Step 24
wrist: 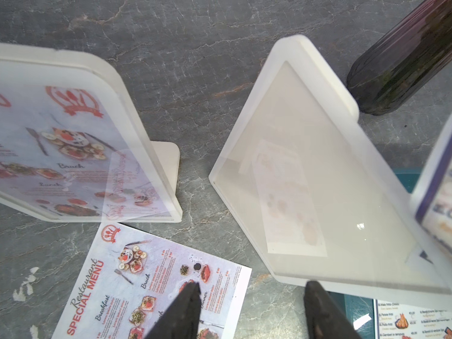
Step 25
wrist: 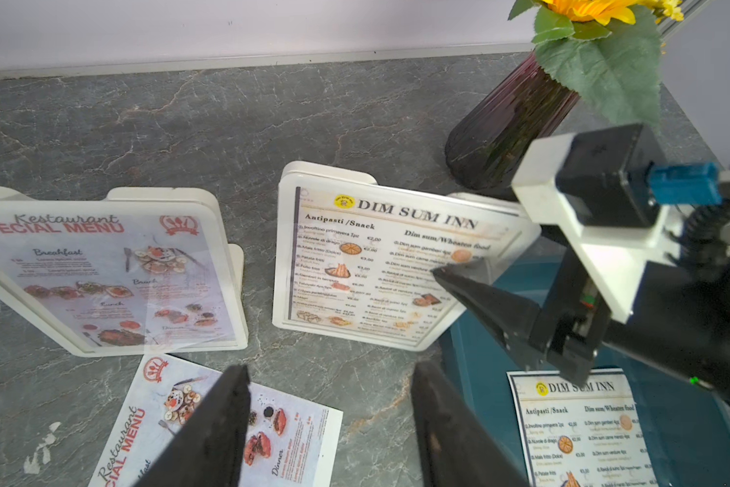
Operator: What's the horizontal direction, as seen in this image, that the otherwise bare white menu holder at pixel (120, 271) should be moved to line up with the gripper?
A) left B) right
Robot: B) right
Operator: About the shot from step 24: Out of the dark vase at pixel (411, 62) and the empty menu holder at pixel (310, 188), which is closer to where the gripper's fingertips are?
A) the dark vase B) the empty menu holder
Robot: B) the empty menu holder
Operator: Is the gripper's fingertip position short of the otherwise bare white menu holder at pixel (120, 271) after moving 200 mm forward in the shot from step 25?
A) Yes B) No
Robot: B) No
